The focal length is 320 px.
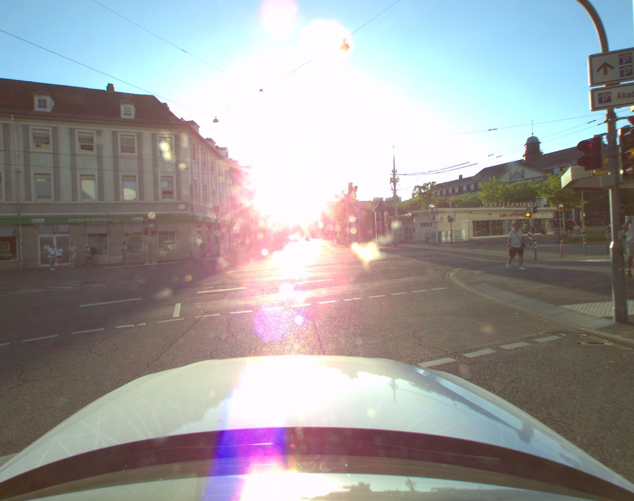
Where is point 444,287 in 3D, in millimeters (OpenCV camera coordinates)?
(3458, 999, 9157)

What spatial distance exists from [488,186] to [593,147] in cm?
5581

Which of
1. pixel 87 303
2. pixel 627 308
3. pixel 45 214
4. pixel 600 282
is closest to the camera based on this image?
pixel 627 308

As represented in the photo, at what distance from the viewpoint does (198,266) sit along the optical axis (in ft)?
60.9

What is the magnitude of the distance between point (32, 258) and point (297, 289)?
2366cm

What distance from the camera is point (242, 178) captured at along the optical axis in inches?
1899

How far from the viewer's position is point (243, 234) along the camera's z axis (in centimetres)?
5049

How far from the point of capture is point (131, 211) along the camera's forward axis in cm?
2428

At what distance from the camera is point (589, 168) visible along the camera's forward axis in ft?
19.1

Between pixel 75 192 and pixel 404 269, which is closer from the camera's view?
pixel 404 269

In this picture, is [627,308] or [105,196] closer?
[627,308]

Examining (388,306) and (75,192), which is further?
(75,192)

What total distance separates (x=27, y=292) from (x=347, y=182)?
121 feet

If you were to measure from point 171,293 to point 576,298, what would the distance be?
988 centimetres

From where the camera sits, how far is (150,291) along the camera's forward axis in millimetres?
9310

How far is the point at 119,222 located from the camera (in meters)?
23.9

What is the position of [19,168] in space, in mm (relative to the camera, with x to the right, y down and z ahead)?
(-21672, -5904, 20956)

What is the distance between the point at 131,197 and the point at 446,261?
77.1 ft

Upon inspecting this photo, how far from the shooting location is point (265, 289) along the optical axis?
30.7ft

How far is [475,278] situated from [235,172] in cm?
3929

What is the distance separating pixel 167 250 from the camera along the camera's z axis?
25.6 metres

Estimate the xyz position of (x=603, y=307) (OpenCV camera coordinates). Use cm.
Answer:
(519, 100, 632)

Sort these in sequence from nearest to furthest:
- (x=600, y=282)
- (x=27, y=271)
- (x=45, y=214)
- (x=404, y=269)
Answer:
(x=600, y=282) → (x=404, y=269) → (x=27, y=271) → (x=45, y=214)
